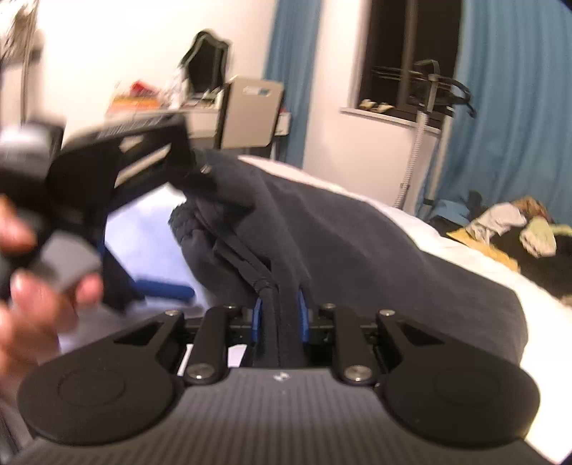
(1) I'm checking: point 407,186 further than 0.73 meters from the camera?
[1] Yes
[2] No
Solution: 1
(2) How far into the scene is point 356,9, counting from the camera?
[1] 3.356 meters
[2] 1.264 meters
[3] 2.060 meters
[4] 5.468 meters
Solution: 2
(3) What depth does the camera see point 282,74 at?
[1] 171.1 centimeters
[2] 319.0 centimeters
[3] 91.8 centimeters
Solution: 1
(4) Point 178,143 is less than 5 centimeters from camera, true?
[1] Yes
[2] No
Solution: 2
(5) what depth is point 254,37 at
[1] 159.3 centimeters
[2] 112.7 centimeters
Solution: 1
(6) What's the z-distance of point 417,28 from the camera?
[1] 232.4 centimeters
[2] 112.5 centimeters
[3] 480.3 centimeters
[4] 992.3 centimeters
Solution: 2
